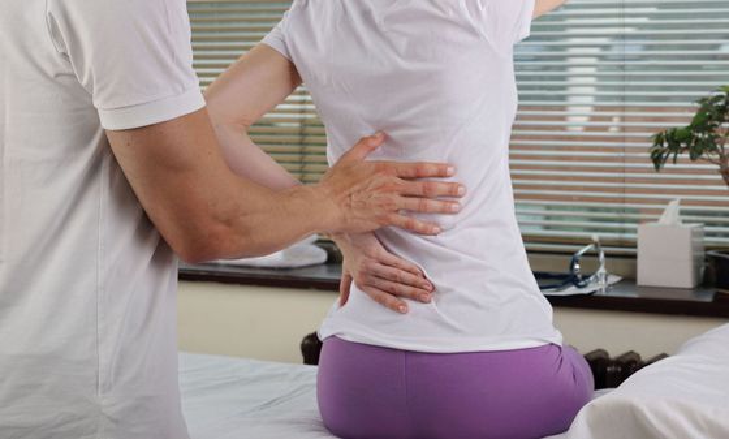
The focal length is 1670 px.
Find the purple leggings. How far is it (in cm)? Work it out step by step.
Location: (451, 392)
Opposite edges: (318, 392), (591, 392)
Size in the image = 591 - 318 = 273 px
True size ≈ 36.5 cm
Distance from the camera = focal length * true size / size in the image = 1670 * 36.5 / 273 = 223.3 cm
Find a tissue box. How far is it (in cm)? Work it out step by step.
Location: (671, 255)
Opposite edges: (638, 257), (703, 253)
Size in the image = sqrt((703 - 638)^2 + (257 - 253)^2) = 65 px
True size ≈ 13.3 cm
Distance from the camera = focal length * true size / size in the image = 1670 * 13.3 / 65 = 341.7 cm
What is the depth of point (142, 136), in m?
1.834
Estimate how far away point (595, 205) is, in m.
3.717
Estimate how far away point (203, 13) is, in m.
4.205
